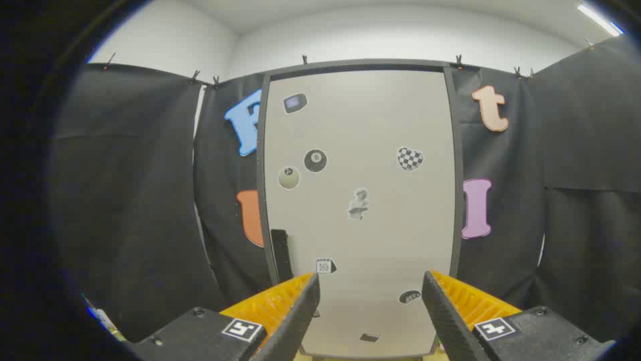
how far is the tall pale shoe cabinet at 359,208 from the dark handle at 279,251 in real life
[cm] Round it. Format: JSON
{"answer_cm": 19}
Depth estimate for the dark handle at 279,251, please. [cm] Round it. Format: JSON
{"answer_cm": 43}
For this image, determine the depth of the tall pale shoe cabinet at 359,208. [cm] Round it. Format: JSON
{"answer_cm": 40}
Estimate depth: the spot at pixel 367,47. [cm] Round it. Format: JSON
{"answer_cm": 108}
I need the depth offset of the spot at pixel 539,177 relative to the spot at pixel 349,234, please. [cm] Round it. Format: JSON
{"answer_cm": 27}
